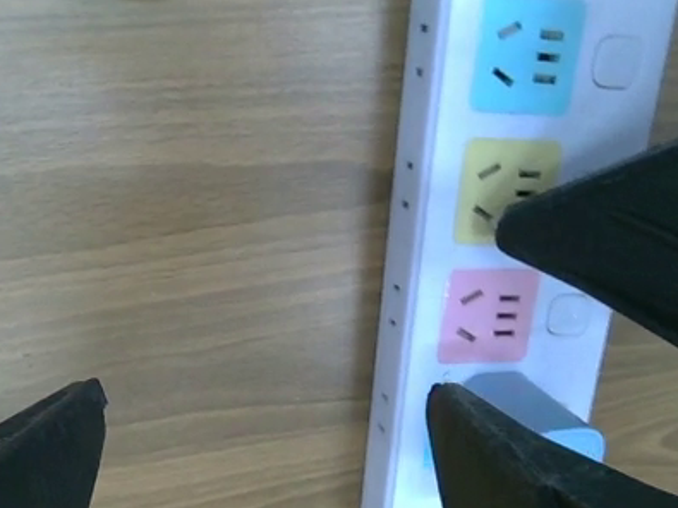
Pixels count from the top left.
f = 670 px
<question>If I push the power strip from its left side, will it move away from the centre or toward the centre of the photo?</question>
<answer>away from the centre</answer>
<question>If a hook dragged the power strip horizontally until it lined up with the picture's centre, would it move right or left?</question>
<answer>left</answer>
